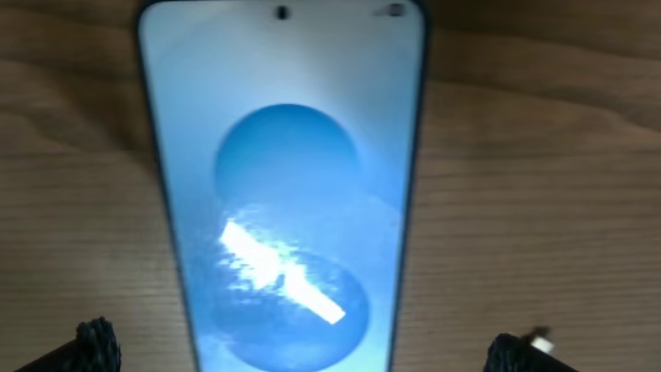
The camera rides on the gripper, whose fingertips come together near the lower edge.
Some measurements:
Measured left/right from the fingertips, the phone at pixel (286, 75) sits 3 millimetres to the left.
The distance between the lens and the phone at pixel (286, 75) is 107 millimetres.
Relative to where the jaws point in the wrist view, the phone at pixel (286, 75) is 58 millimetres up.
